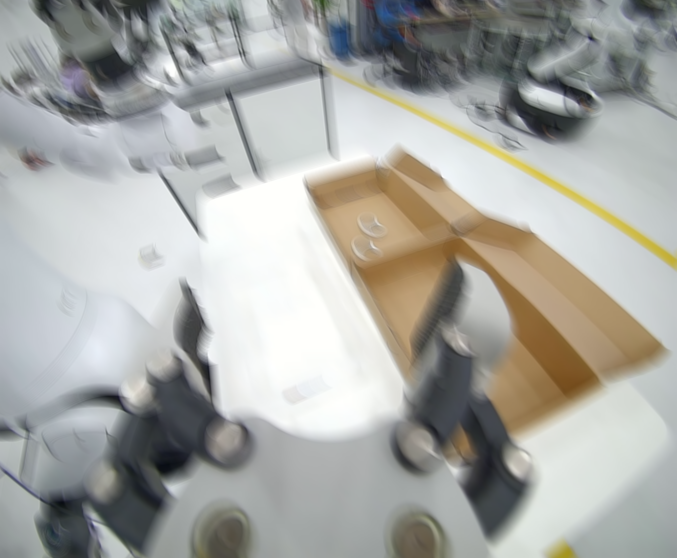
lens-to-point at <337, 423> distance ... 36.4 cm
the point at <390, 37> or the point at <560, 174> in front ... the point at <560, 174>
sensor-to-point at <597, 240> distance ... 132.9 cm
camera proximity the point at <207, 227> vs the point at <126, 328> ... the point at <126, 328>
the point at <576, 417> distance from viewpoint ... 32.6 cm
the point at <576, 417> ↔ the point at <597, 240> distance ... 160.1 cm
